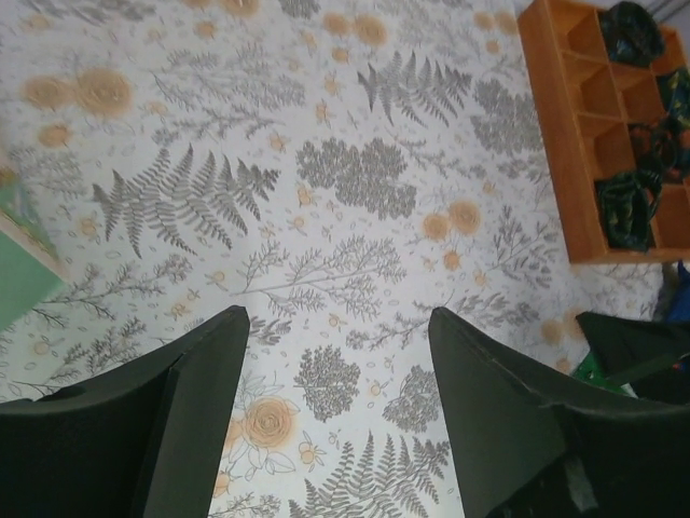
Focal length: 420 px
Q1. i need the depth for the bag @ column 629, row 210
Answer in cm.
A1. 45.3cm.

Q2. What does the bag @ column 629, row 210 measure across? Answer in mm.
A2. 63mm.

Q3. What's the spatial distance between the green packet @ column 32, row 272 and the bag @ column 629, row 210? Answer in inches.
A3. 21.5in.

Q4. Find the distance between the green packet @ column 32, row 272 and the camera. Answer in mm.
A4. 267mm.

